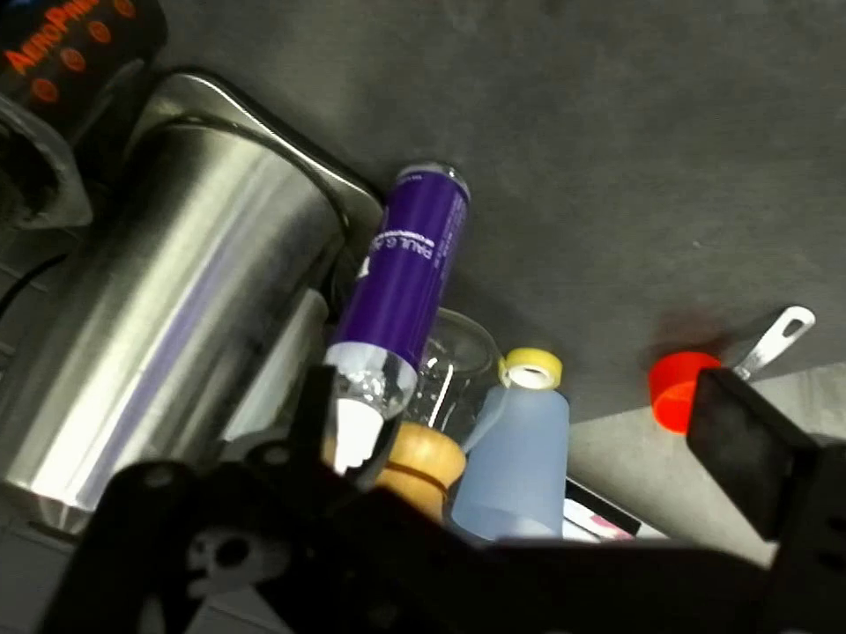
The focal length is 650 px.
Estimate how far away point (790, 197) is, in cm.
33.2
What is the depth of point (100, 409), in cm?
31.3
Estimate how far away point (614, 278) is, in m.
0.419
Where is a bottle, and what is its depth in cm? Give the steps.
Location: (374, 353)
Opposite edges: (348, 306), (429, 330)
Size in the image = √((429 − 348)² + (330 − 306)²) = 84 px
Physical size ≈ 4.3 cm
Depth = focal length × physical size / size in the image = 650 × 4.3 / 84 = 33.3 cm
